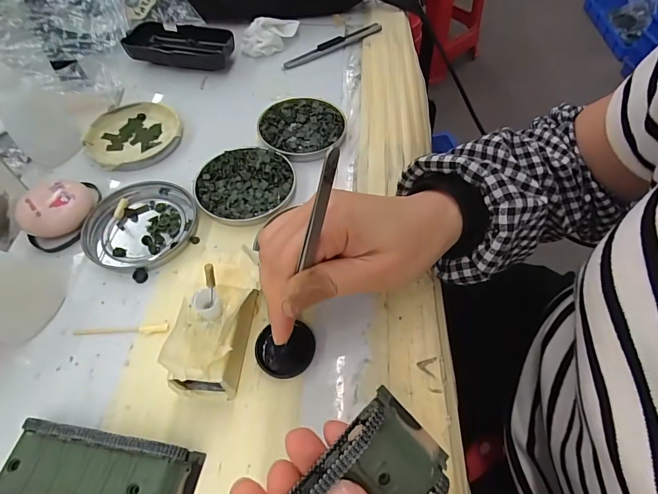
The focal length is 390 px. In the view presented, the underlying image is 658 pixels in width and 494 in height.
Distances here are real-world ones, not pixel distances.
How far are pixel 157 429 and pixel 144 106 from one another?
289 mm

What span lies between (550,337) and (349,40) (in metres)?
0.37

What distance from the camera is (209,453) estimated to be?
22.4cm

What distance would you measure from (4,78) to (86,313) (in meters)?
0.18

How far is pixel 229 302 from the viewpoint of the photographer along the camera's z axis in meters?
0.24

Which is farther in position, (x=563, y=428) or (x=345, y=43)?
(x=345, y=43)

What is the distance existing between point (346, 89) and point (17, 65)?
31.7 cm

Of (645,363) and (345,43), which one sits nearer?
(645,363)

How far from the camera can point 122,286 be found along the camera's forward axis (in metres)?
0.28

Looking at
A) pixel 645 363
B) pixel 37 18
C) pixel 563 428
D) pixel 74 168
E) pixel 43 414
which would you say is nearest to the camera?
pixel 645 363

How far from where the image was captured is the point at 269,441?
0.23m

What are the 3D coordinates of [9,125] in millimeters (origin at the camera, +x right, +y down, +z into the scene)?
(-247, -95, 319)

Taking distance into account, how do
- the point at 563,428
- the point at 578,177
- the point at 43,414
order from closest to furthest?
the point at 43,414
the point at 563,428
the point at 578,177

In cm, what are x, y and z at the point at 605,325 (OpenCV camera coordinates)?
(15.1, 4.3, 20.9)

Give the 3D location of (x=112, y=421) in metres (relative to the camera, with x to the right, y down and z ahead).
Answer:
(-0.122, 0.098, 0.235)

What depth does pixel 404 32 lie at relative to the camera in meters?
0.46

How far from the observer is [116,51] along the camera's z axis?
424 millimetres

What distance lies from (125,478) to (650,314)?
27.3cm

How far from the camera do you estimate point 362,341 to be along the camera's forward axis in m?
0.26

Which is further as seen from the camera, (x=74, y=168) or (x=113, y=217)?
(x=74, y=168)

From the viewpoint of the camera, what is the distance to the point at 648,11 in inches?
75.02

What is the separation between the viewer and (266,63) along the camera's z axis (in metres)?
0.43

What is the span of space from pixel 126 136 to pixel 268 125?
13.0 cm
